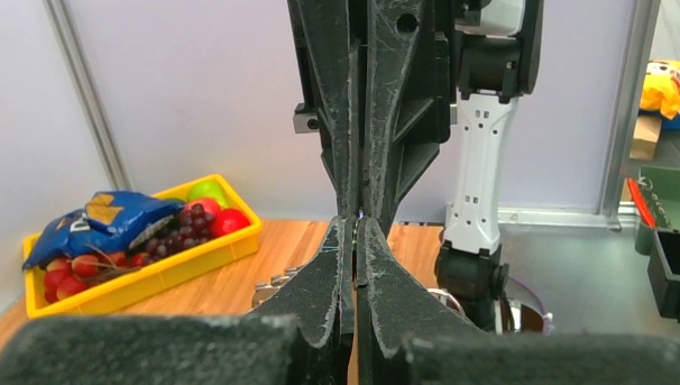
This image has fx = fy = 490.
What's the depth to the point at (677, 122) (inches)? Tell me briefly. The range from the camera to the point at (677, 122) is 110.7 in.
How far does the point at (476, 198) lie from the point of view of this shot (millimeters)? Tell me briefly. The camera is separated from the point at (476, 198) by 585 mm.
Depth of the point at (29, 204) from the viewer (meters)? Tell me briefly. The point at (29, 204) sits 0.906 m from the camera.
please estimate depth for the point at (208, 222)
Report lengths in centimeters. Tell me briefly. Looking through the camera, the point at (208, 222) is about 87.0 cm away.
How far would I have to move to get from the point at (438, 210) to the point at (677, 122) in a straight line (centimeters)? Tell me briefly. The distance of the point at (438, 210) from the point at (677, 122) is about 263.5 cm.
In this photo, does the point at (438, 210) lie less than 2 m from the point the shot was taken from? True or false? True.
